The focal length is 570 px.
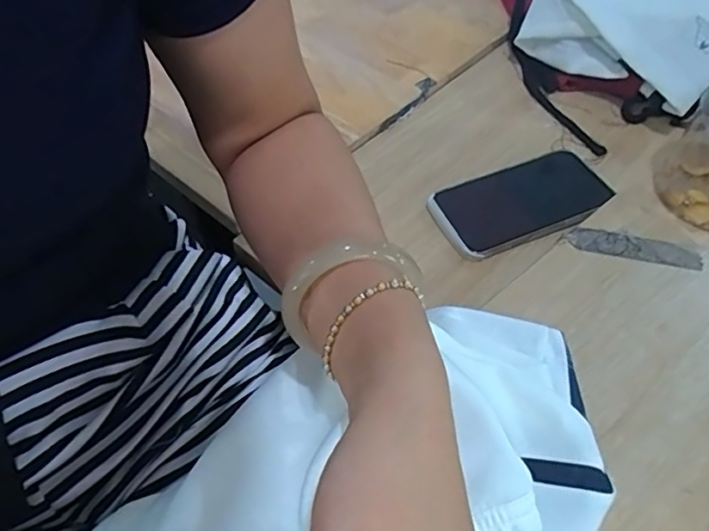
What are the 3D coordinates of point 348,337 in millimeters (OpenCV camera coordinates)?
(-2, 30, 241)

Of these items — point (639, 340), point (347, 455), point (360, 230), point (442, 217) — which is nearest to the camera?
point (347, 455)

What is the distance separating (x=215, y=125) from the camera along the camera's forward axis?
0.338 metres

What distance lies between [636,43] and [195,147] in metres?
0.438

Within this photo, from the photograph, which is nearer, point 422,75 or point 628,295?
point 628,295

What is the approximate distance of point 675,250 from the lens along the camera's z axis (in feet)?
1.439

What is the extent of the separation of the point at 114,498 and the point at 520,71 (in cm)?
58.5

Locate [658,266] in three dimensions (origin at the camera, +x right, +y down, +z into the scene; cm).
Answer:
(23.1, 0.1, 43.2)

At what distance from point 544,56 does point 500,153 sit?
147 mm

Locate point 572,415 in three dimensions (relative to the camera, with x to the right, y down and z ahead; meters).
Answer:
(0.125, 0.086, 0.326)

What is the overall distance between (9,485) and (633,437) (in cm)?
36.6

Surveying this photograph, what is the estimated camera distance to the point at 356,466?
0.180 metres

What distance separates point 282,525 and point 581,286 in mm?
274

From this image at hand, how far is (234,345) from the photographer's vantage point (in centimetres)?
42.7

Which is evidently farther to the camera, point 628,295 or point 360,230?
point 628,295

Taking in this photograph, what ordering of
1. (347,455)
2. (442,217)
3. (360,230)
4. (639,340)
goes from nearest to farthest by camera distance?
(347,455) < (360,230) < (639,340) < (442,217)

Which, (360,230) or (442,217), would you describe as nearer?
(360,230)

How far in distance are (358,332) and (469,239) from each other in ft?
0.886

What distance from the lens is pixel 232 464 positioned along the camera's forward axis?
27.5cm

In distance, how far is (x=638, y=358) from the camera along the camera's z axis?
0.379 meters

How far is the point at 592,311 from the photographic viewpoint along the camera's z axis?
40.2 cm

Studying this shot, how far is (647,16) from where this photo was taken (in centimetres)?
54.3

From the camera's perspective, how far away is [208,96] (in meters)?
0.315
